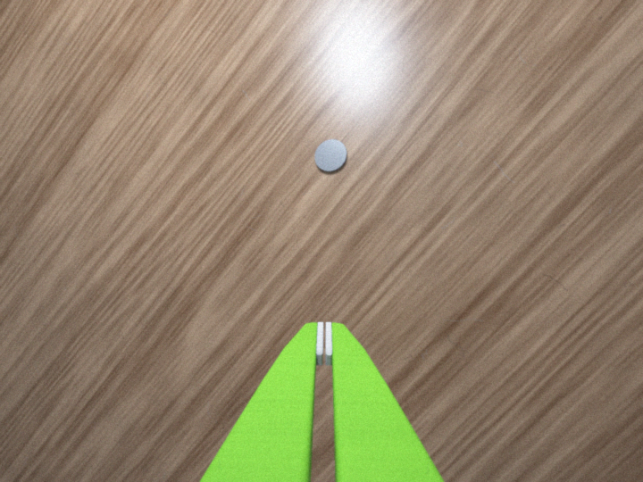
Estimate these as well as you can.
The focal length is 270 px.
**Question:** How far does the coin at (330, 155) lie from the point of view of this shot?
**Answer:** Around 0.179 meters

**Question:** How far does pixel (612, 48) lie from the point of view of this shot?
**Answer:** Around 0.143 meters

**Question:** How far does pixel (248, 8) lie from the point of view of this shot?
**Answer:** Around 0.214 meters

